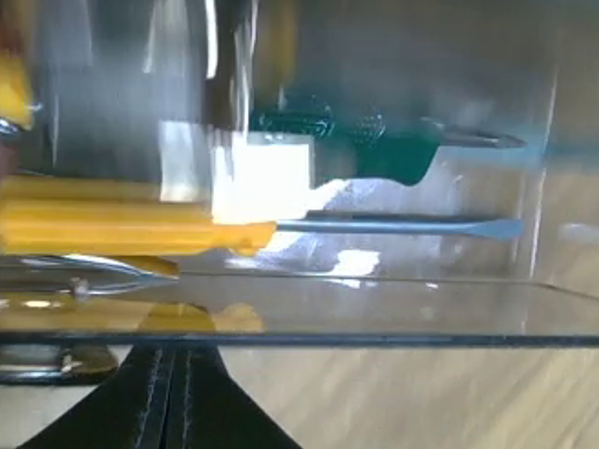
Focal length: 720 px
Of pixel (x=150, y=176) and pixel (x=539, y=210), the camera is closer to pixel (x=150, y=176).
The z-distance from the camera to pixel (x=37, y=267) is 6.8 inches.
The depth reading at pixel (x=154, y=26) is 7.1 inches.
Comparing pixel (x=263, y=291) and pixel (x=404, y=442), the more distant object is pixel (x=404, y=442).
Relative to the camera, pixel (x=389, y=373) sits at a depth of 9.0 inches.
